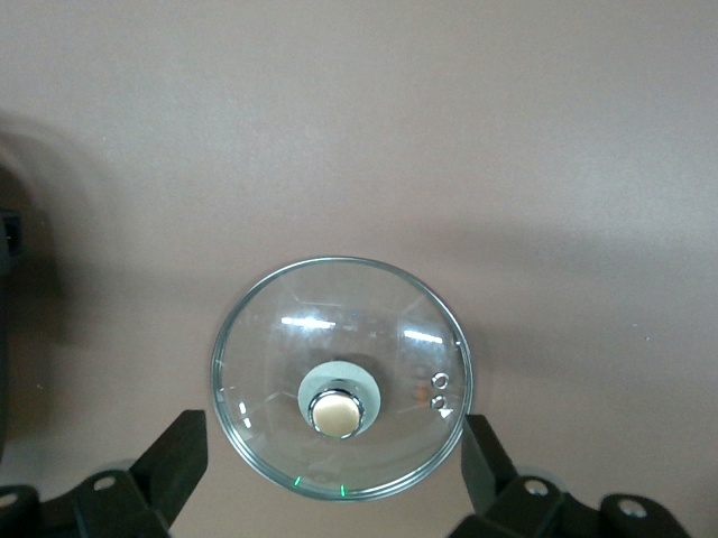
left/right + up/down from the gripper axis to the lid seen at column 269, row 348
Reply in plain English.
Go 0.075 m to the left and 0.026 m down.

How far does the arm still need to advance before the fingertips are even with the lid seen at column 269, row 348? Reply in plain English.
The lid: 0.232 m.

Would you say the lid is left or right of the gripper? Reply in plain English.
Left, no doubt.

